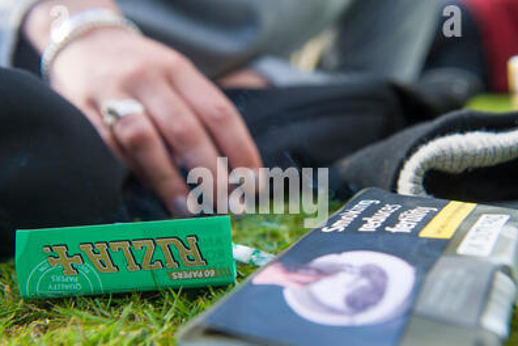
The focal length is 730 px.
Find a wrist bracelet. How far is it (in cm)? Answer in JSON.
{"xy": [77, 32], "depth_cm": 43.1}
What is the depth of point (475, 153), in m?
0.349
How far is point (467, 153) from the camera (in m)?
0.348
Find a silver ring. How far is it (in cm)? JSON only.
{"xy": [119, 109], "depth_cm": 40.4}
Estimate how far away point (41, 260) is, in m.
0.316
